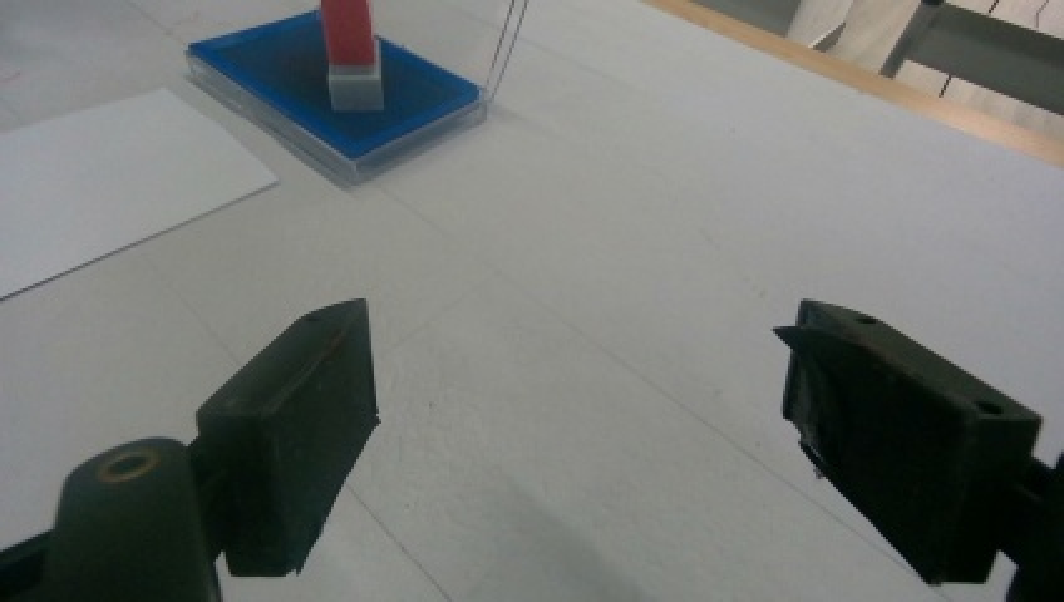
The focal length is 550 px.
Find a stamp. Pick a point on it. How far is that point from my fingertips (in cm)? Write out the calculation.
Where the fingertips would meet: pixel (574, 332), depth ≈ 11.2 cm
Stamp: pixel (350, 48), depth ≈ 24.3 cm
Ahead = object depth - fingertip depth = 24.3 - 11.2 = 13.1 cm
Right of the fingertips ≈ -9.0 cm
Down from the fingertips ≈ -11.9 cm
Straight-line distance = √(ahead² + right² + down²) = √(13.1² + (-9.0)² + (-11.9)²) = 19.9 cm
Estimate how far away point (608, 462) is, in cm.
16.9
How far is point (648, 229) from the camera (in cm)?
24.5
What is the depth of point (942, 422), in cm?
6.7
